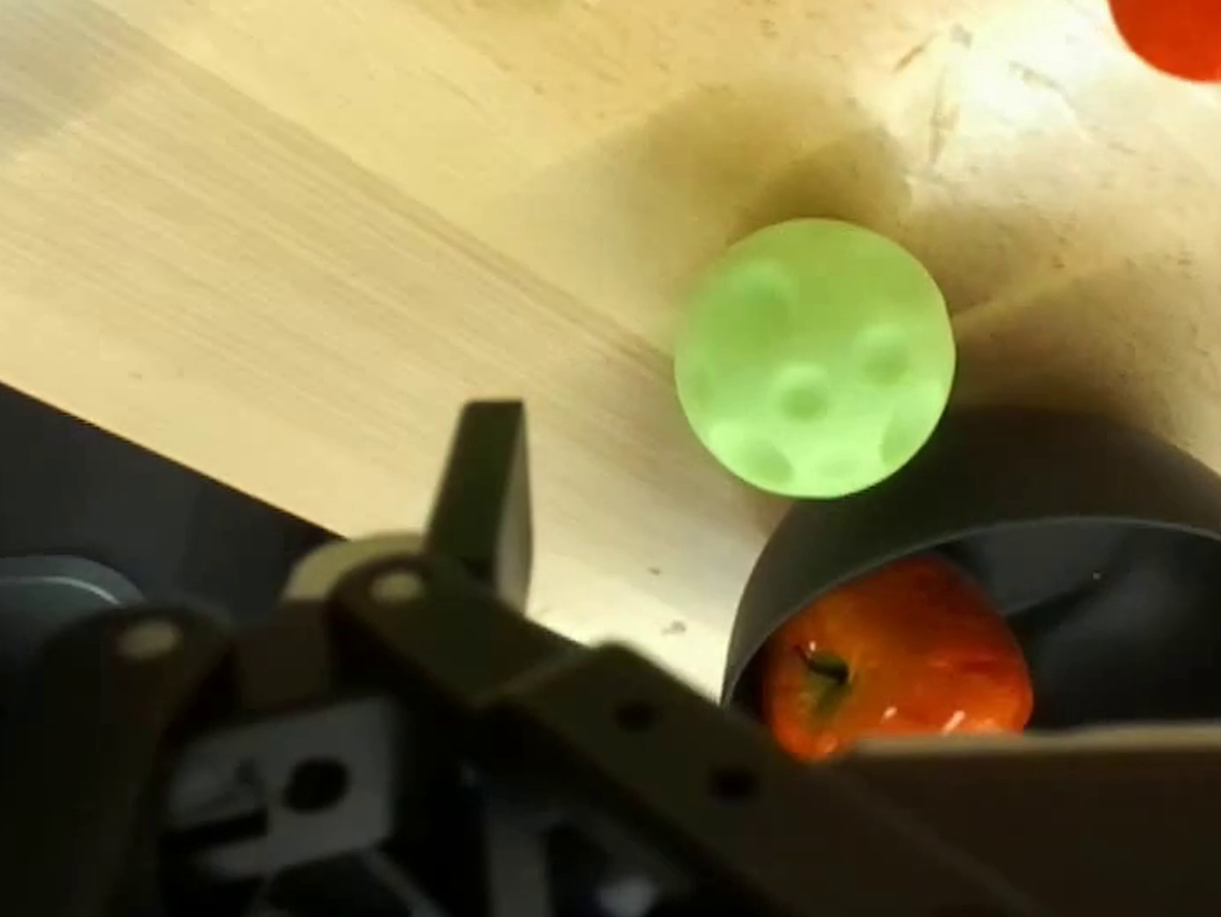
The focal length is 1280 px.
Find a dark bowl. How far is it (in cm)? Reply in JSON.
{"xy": [1055, 473], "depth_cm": 31.5}
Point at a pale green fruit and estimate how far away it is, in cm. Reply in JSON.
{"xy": [816, 359], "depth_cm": 27.7}
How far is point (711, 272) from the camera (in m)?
0.30
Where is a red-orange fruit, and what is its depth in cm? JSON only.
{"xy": [907, 657], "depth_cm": 35.8}
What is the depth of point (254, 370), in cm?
34.7
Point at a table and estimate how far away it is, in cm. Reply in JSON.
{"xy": [303, 193], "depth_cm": 30.7}
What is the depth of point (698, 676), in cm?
45.5
